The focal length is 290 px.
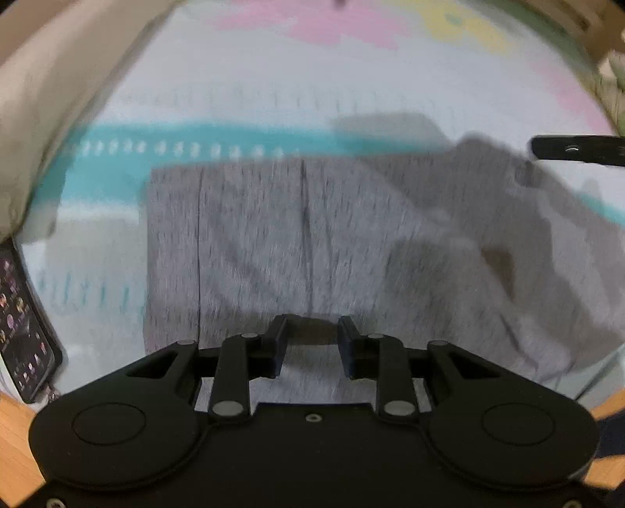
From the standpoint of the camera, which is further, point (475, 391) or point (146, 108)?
point (146, 108)

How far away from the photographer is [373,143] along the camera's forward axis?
0.242 meters

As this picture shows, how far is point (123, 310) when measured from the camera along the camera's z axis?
182 mm

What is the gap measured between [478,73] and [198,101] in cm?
41.8

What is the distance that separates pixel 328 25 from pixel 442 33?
9.19 inches

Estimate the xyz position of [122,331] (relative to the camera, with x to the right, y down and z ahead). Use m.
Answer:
(-0.145, 0.049, 0.178)

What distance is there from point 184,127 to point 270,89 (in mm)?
92

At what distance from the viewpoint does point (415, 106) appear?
27.3 cm

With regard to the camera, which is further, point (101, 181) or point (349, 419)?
point (101, 181)

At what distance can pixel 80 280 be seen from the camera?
0.180 metres

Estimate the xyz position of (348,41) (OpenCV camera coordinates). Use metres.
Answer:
(0.041, -0.300, 0.304)

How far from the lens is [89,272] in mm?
183

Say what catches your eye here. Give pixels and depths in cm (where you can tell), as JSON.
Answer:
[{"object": "beige pillow", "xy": [51, 101]}, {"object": "bed cover", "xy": [313, 78], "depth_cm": 26.2}, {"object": "phone", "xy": [24, 324]}, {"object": "grey pants", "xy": [313, 234]}]

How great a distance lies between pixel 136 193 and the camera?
0.200 metres

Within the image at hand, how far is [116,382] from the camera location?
2.38 inches

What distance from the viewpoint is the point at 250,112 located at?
0.766ft

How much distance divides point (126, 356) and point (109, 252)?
0.083 metres

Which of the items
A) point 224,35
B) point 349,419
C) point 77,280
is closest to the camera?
point 349,419
